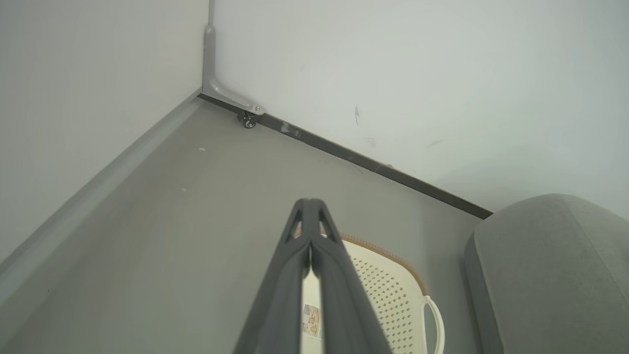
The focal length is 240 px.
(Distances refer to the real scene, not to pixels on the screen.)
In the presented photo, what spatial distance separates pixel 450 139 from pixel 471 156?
0.10 m

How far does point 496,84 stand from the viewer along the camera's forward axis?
63.7 cm

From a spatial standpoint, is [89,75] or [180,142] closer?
[89,75]

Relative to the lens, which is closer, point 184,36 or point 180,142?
point 184,36

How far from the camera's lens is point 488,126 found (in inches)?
28.32

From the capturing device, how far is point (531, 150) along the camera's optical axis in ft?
2.42

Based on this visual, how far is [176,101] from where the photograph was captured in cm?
65.8

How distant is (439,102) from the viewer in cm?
70.5

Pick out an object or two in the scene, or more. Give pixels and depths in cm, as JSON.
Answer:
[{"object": "basket", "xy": [389, 292], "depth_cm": 51.2}]

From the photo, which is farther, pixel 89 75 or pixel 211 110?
pixel 211 110

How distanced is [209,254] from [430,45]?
742 mm

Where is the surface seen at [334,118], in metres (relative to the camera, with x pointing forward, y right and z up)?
(0.816, 0.067, 0.196)

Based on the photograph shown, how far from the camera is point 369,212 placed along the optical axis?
2.536 feet

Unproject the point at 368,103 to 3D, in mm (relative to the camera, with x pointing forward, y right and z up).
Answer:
(754, 170, 230)

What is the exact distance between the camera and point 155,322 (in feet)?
1.39

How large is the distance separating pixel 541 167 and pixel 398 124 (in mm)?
493

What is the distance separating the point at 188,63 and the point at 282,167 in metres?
0.39

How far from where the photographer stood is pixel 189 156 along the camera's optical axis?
68.1cm
